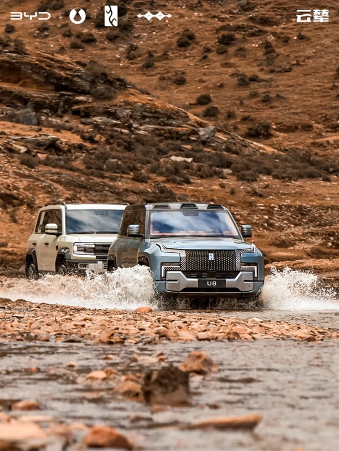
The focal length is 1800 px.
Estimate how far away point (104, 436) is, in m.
8.219
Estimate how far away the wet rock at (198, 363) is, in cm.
1389.8
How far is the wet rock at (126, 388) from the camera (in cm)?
1155.5
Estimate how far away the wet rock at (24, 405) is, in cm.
1052.3
